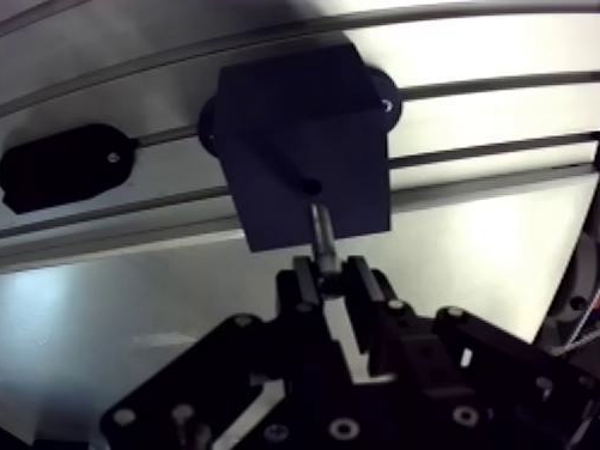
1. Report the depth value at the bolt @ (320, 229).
Approximately 19.4 centimeters
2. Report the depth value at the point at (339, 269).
Approximately 17.6 centimeters
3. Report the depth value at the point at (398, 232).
Approximately 32.3 centimeters
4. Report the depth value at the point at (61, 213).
Approximately 30.3 centimeters
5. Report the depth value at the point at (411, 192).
Approximately 31.0 centimeters
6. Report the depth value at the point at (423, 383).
Approximately 9.8 centimeters
